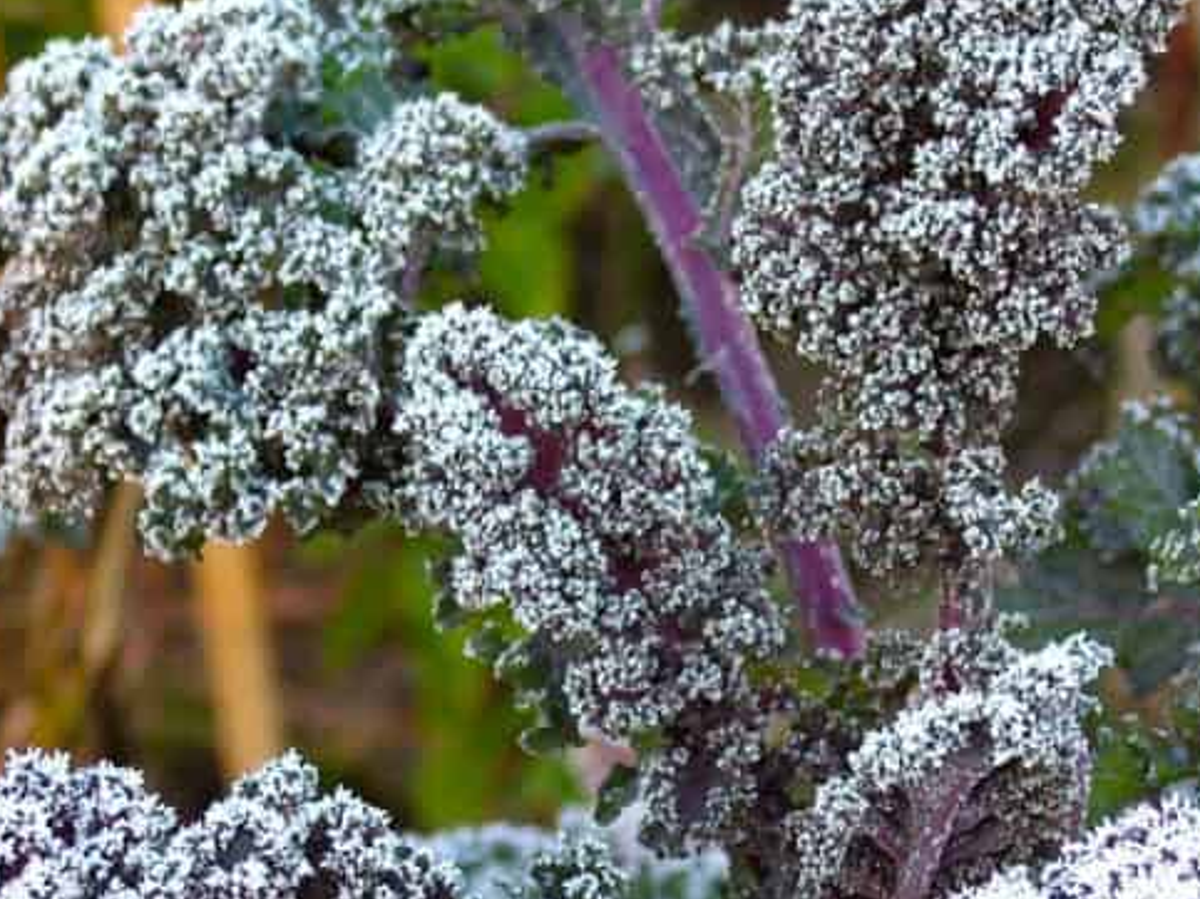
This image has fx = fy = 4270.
[INFO] estimated depth of the purple stem at (711, 321): 770 mm.
[INFO] distance from camera to the spot at (200, 299): 733 mm.
[INFO] lens-to-spot at (629, 425) distance: 707 mm.
